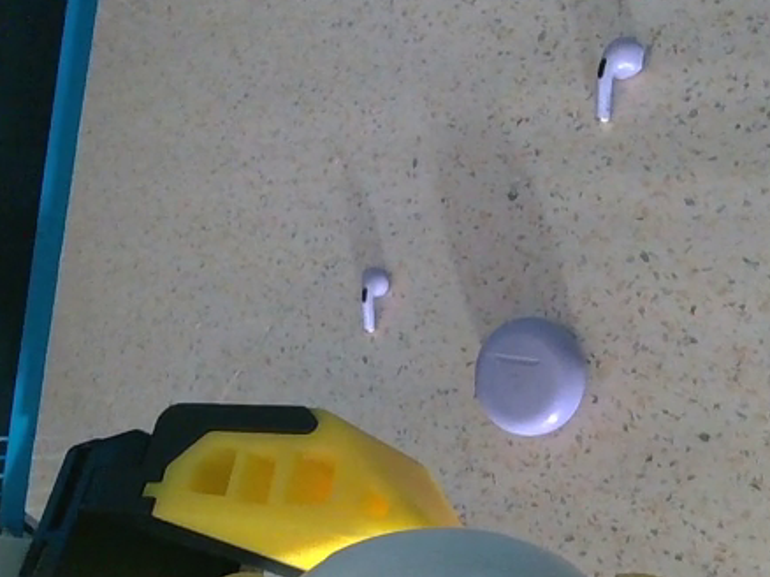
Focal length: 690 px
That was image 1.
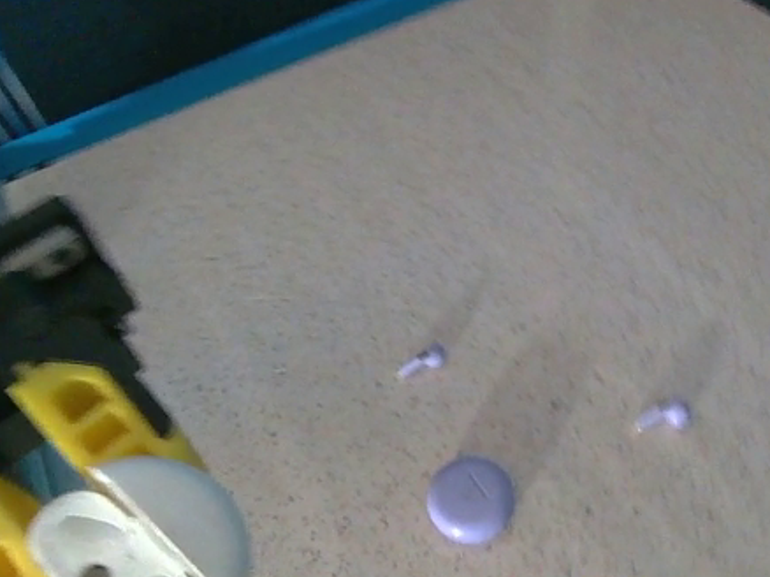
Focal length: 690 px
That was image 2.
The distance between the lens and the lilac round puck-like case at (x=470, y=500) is 38.1 centimeters.
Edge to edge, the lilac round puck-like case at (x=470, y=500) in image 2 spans 4.8 centimeters.
